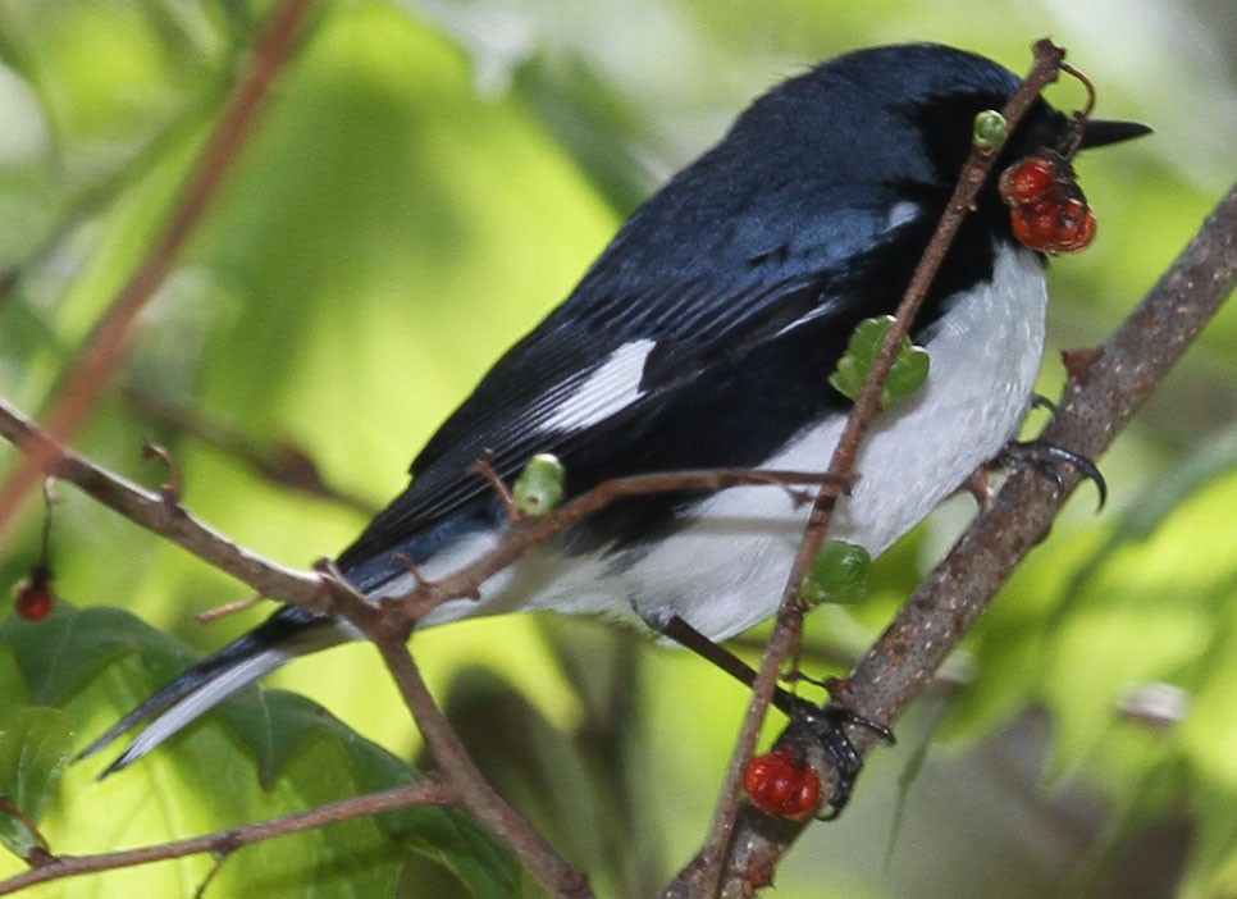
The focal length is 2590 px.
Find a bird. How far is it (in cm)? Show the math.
Location: (720, 374)
Endpoints: (105, 774), (1104, 121)
Apparent size = √((1104 - 105)² + (774 - 121)²) = 1193 px
Physical size ≈ 11.5 cm
Depth = focal length · physical size / apparent size = 2590 · 11.5 / 1193 = 25.0 cm
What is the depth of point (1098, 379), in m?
0.238
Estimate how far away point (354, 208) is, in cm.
26.8
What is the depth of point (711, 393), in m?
0.248
